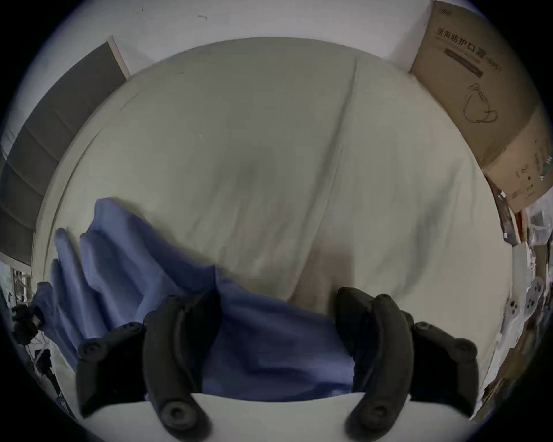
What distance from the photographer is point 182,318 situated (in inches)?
1.80

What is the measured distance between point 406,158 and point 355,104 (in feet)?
0.293

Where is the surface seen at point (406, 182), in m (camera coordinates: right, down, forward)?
(0.116, -0.034, 0.113)

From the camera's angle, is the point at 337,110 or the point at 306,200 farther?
the point at 337,110

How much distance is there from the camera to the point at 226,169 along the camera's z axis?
11.8 cm

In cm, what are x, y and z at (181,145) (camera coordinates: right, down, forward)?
(-9.2, -7.4, 13.0)

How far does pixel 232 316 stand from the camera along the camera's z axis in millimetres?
71

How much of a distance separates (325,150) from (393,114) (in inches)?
5.73

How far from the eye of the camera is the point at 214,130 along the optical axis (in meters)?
0.134

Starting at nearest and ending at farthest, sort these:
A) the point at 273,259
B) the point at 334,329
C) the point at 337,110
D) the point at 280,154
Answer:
the point at 334,329 < the point at 273,259 < the point at 280,154 < the point at 337,110

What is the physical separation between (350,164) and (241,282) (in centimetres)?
11.7

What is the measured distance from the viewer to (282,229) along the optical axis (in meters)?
0.102

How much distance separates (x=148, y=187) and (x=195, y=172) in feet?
0.164

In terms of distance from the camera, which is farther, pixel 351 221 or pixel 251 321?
pixel 351 221

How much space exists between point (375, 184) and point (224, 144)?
0.130 metres

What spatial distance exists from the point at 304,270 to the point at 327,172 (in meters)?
0.073

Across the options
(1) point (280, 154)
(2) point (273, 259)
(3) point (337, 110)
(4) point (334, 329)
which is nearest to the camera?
(4) point (334, 329)

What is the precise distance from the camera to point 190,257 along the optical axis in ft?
0.306

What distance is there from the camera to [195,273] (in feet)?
0.247

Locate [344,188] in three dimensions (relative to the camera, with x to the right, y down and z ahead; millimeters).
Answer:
(49, -24, 111)

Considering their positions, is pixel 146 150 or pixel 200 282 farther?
pixel 146 150

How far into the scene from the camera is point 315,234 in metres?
0.100

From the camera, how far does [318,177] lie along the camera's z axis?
0.374ft
